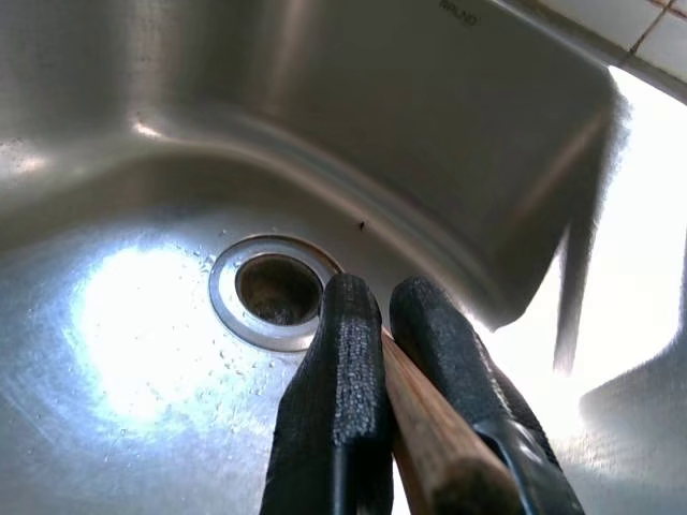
Could you work out the distance between the point at <423, 430> and the drain at <274, 288>? I need it in m. Answer: Looks like 0.273 metres.
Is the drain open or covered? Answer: Open
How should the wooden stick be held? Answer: Firmly, around its sides
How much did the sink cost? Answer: I can't tell the sink's price from the photo.
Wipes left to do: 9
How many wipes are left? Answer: There are 9 wipes left to do.
which of the spot at pixel <203, 165> and the spot at pixel <71, 239> does the camera see from farther away Answer: The spot at pixel <203, 165> is further.
